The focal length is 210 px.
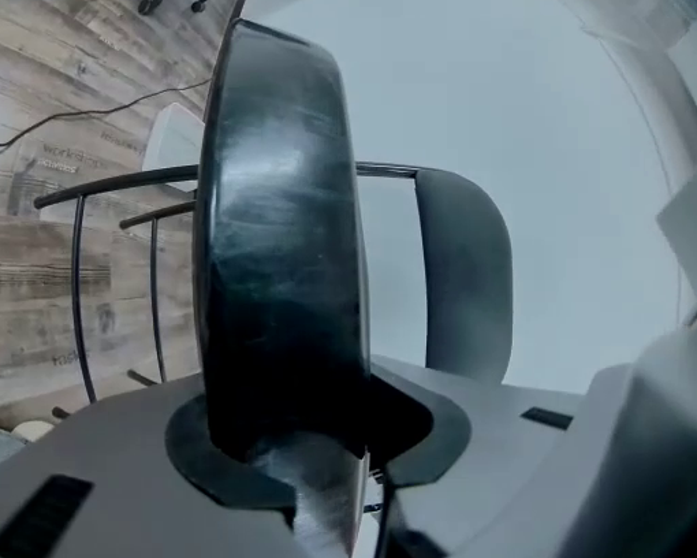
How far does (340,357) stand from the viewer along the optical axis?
78mm

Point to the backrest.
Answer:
(466, 264)

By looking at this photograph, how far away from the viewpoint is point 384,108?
1.752ft

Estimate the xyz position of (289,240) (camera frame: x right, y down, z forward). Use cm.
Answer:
(-2.1, -1.4, 6.9)

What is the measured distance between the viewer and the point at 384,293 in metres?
0.563

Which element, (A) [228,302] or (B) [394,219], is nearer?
(A) [228,302]

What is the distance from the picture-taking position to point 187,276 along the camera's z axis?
24.86 inches

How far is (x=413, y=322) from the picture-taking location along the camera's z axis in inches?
22.19

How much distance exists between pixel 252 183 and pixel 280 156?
0.015 meters

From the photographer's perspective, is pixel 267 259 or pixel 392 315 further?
pixel 392 315

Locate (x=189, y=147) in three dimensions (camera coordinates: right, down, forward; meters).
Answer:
(-0.541, -0.453, 0.496)

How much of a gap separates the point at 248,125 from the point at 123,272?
0.740m

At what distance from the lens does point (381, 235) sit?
55.0 cm

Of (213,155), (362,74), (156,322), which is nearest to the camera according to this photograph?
(213,155)

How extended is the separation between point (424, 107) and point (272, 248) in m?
0.742

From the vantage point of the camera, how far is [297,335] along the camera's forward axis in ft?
0.240

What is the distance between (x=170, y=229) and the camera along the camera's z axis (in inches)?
21.34

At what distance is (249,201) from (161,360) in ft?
2.181
